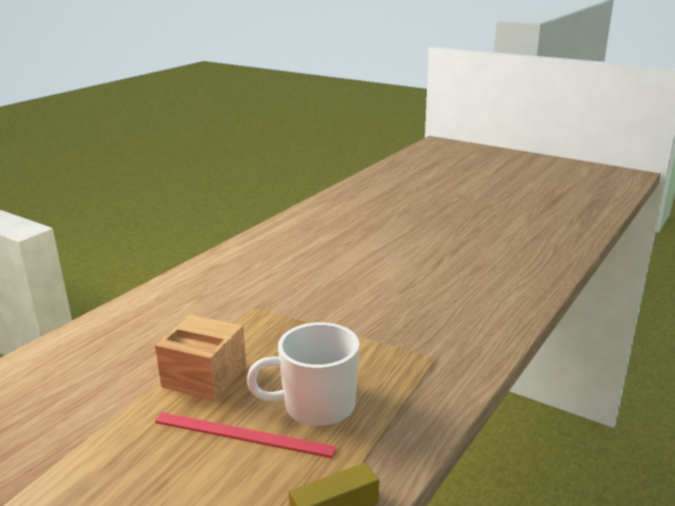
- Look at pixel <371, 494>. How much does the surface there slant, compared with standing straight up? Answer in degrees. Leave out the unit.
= 0
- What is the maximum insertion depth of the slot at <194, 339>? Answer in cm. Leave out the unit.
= 1.0
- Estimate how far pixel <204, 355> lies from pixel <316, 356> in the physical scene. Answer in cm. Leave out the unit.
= 13.1
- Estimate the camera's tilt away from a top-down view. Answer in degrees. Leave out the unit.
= 64
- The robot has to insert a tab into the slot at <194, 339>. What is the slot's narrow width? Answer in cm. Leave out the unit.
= 2.5
